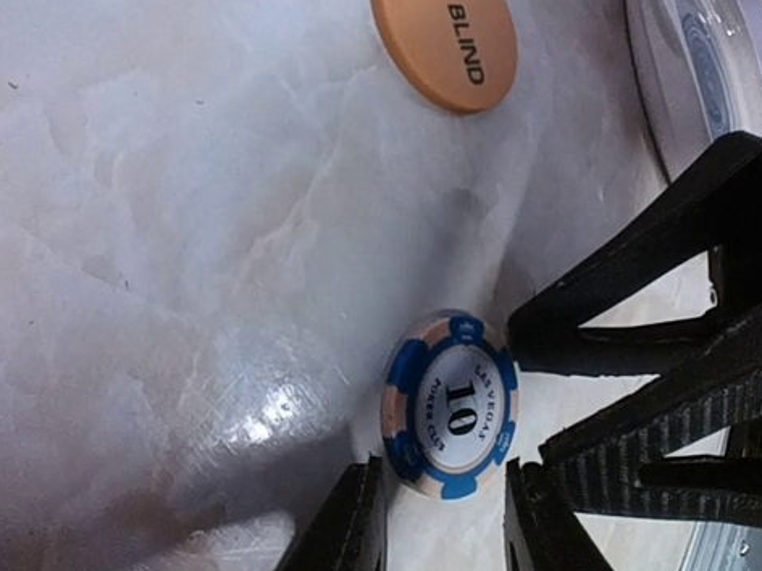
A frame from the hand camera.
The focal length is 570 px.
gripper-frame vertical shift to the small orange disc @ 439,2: up 7.3cm
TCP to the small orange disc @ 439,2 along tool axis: 7.5cm
